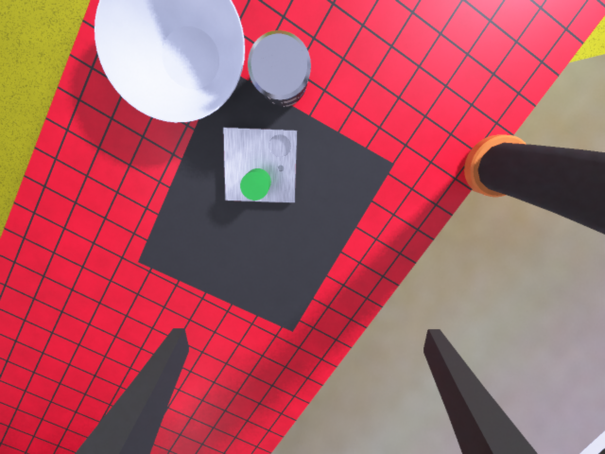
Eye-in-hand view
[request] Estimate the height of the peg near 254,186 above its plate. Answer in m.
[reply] 0.042 m.
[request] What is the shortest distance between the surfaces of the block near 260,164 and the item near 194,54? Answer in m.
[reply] 0.037 m.
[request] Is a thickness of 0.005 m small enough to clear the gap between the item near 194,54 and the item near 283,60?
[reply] Yes.
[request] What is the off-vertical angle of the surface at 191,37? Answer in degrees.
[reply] 90°.
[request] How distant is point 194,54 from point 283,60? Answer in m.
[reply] 0.172 m.
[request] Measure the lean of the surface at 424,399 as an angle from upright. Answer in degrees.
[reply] 0°.
